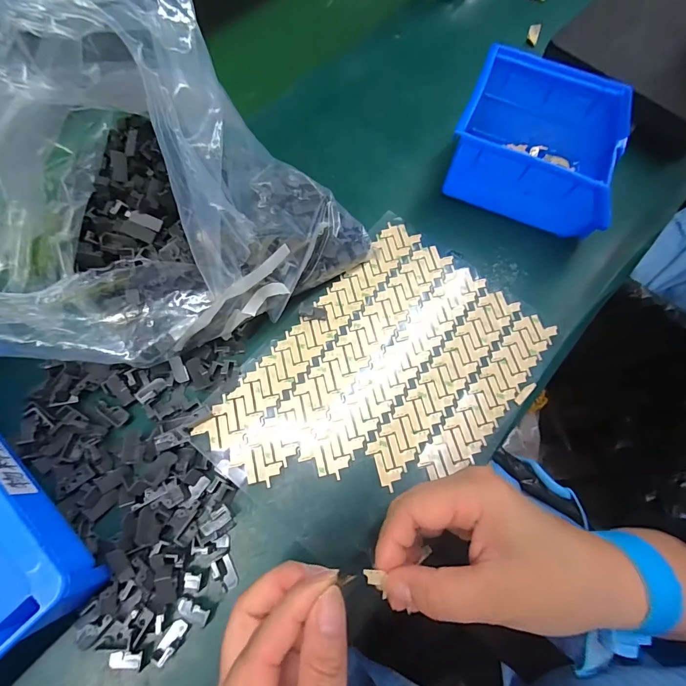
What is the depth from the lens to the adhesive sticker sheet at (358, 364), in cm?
28.2
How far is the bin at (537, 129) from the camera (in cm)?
32.0
